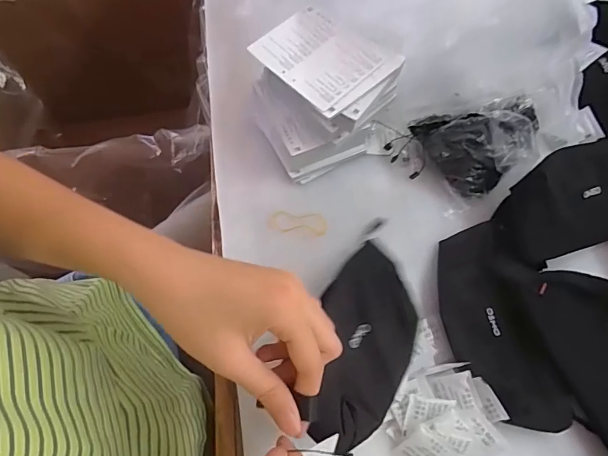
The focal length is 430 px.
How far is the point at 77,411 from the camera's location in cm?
25.6

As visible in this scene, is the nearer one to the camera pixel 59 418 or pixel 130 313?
pixel 59 418

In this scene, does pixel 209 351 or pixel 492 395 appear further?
pixel 492 395

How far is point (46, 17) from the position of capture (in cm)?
95.4

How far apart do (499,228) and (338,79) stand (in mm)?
214

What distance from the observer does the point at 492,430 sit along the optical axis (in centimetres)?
37.1

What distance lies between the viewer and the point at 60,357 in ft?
0.865

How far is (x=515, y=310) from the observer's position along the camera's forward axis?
41.6cm

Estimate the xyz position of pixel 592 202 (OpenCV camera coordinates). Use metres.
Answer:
(0.287, -0.026, 0.446)

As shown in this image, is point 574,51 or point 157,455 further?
point 574,51

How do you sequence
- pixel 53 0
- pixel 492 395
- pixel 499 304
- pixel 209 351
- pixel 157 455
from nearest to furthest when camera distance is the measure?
pixel 209 351, pixel 157 455, pixel 492 395, pixel 499 304, pixel 53 0

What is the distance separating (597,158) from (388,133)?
20.9 cm

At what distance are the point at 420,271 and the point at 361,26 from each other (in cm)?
24.6

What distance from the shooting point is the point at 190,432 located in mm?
357

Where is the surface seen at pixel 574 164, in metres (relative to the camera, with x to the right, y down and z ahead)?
(0.268, -0.063, 0.445)

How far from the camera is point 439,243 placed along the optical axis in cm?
45.0

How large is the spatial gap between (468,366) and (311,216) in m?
0.199

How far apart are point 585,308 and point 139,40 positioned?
99.7cm

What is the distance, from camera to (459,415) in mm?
365

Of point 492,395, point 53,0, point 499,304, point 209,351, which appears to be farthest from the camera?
point 53,0

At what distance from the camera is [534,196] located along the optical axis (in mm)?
430

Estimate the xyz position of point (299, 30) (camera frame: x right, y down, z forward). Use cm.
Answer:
(-0.5, -18.9, 42.0)

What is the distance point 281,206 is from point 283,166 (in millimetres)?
42
